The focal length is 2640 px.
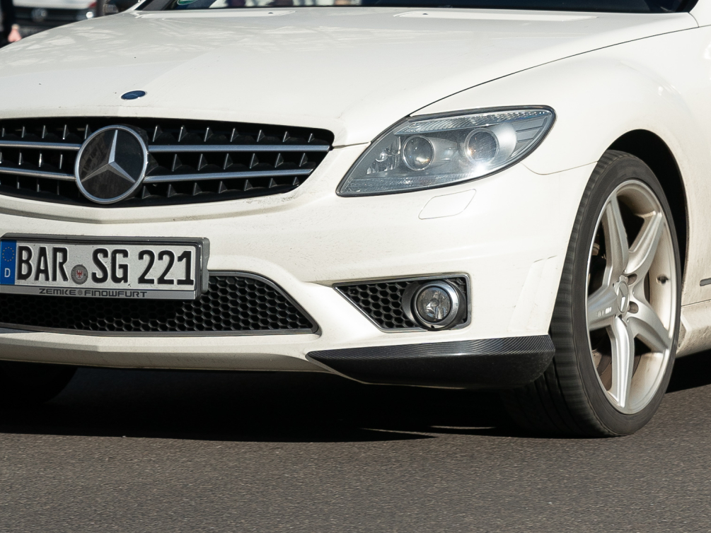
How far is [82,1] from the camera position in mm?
28488

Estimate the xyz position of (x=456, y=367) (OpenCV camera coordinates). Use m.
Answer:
(0.25, 0.25, 6.56)

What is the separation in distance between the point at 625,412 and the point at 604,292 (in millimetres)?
352

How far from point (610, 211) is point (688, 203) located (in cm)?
40

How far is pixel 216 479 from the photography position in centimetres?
646

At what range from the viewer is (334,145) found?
6458 millimetres

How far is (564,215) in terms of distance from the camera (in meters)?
6.64

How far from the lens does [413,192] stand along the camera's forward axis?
21.2 feet

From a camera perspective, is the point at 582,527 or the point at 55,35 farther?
the point at 55,35

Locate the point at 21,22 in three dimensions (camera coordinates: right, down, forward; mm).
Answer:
(-3582, -2616, 28341)

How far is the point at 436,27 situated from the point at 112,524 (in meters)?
1.92

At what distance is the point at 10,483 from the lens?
641cm

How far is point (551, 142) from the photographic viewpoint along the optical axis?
6.62 meters

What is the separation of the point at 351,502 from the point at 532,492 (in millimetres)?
449

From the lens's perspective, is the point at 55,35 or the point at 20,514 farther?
the point at 55,35

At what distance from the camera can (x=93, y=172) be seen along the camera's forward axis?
6.62 meters

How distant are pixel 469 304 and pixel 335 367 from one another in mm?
366

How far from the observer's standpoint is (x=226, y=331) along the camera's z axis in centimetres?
657

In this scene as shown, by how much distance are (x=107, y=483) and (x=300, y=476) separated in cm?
47

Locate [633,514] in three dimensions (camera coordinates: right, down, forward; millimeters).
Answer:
(632, 563, 6001)
